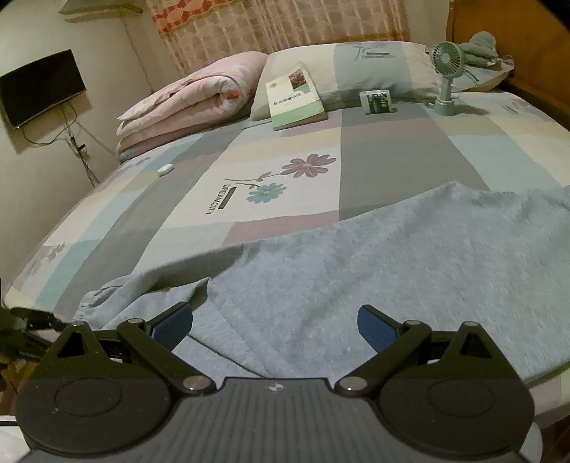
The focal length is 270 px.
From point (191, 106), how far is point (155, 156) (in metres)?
0.28

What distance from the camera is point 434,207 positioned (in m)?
0.30

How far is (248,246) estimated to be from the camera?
355 millimetres

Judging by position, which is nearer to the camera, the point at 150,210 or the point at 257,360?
the point at 257,360

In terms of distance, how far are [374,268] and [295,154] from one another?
38.5cm

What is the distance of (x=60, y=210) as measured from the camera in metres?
1.37

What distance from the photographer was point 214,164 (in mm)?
682

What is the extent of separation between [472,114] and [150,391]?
0.82 meters

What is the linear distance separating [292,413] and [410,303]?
0.22 meters

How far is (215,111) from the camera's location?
998 millimetres

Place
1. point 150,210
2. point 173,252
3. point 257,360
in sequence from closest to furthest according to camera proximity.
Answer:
point 257,360, point 173,252, point 150,210

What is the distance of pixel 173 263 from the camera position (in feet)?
1.21

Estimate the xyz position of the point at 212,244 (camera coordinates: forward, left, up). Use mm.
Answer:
(407, 102, 4)

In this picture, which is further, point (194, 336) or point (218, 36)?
point (218, 36)

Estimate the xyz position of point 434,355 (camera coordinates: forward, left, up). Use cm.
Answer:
(8.1, -5.9, -4.1)

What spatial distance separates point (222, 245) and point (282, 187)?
16.0 centimetres

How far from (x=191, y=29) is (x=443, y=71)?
2.52 meters

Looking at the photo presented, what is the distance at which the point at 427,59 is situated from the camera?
63.6 centimetres

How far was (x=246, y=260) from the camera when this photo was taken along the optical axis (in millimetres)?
341

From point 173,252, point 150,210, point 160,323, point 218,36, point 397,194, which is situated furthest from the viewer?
point 218,36

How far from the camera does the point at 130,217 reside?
613 mm

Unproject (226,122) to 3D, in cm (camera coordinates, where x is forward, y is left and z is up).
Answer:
(105.9, 22.3, 54.0)

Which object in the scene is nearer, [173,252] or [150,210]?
[173,252]
